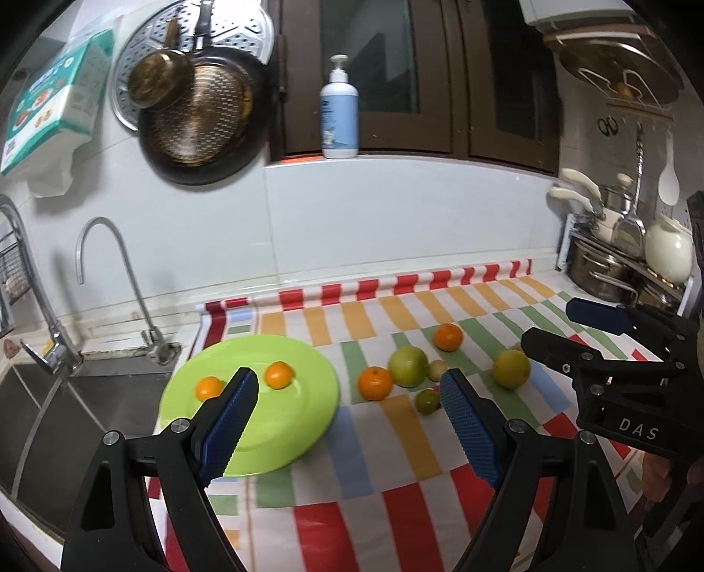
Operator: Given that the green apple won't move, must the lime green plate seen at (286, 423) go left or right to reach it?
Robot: Right.
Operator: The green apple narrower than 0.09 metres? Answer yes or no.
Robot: Yes.
